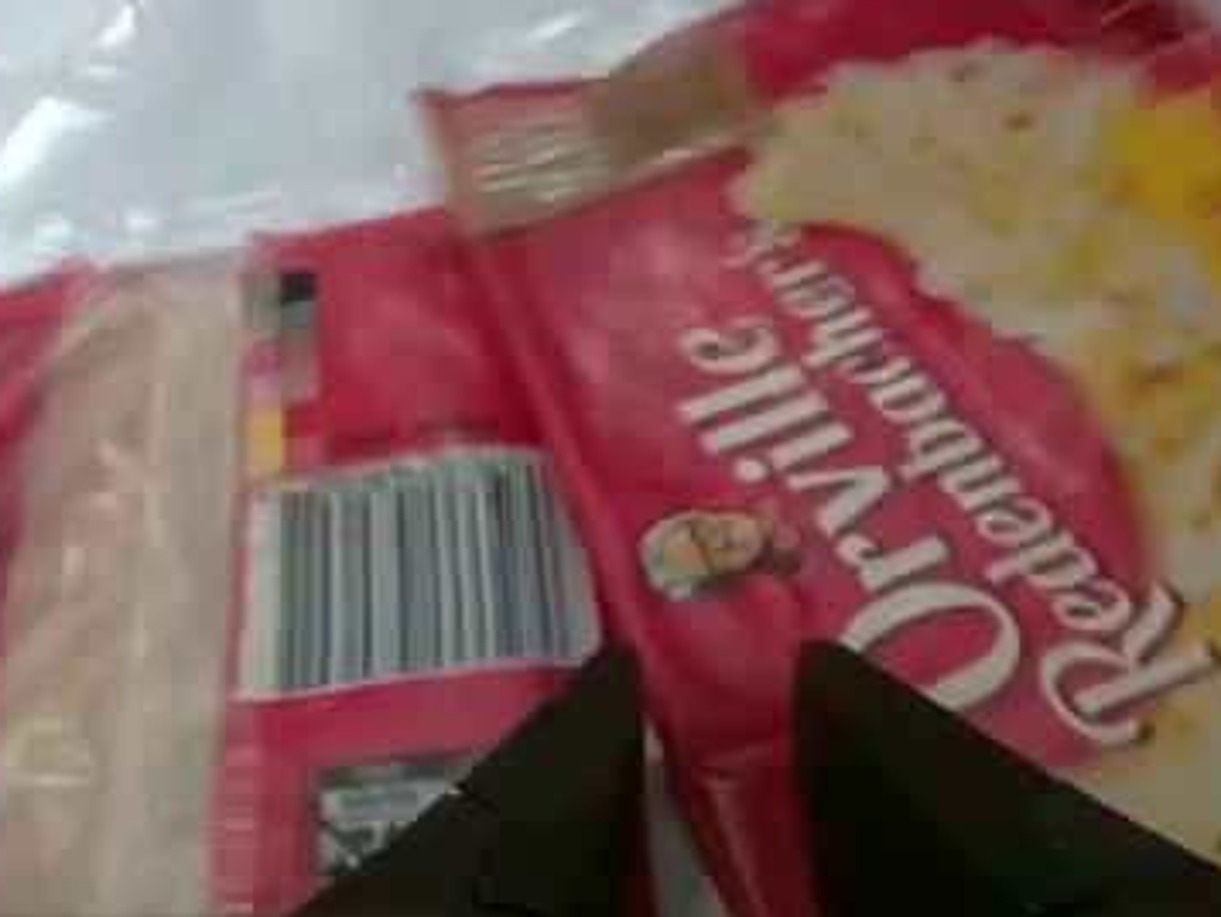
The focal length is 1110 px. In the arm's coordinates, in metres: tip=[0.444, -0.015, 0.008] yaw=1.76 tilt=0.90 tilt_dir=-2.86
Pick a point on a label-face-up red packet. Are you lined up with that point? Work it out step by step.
Label-face-up red packet: at (918, 542)
Going straight down, the gripper lands at: (720, 710)
Offset right in the picture: about 0.021 m
Offset up in the picture: about 0.014 m
Picture right, in the arm's axes = (cos(yaw), sin(yaw)) = (cos(1.76), sin(1.76)) = (-0.188, 0.982)
Picture up, in the arm's axes = (-sin(yaw), cos(yaw)) = (-0.982, -0.188)
Move = offset right * picture right + offset up * picture up = 0.021 * (-0.188, 0.982) + 0.014 * (-0.982, -0.188) = (-0.018, 0.018) m
Goal = tip + move = (0.444, -0.015) + (-0.018, 0.018) = (0.426, 0.003) m
Distance to move = sqrt((-0.018)^2 + 0.018^2) = 0.025 m
Lined up (within 0.02 m)? 0.025 >= 0.02, so no
